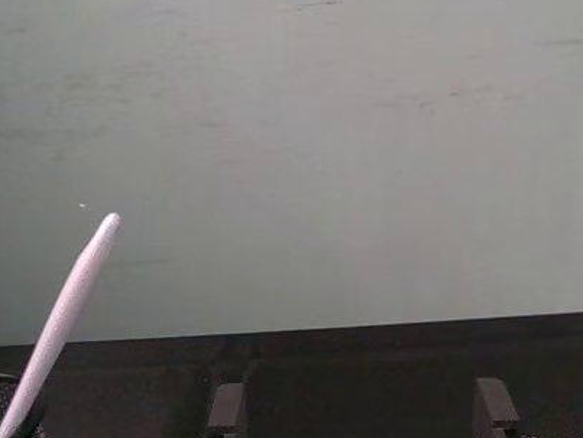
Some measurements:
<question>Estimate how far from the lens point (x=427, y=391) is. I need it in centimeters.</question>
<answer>38 cm</answer>
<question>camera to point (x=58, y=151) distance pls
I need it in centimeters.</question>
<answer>76 cm</answer>
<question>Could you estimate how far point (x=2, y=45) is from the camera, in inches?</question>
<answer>29 in</answer>
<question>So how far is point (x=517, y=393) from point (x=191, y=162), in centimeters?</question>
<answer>51 cm</answer>
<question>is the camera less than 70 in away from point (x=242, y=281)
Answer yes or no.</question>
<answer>yes</answer>
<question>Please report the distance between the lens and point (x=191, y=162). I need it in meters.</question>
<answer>0.75 m</answer>
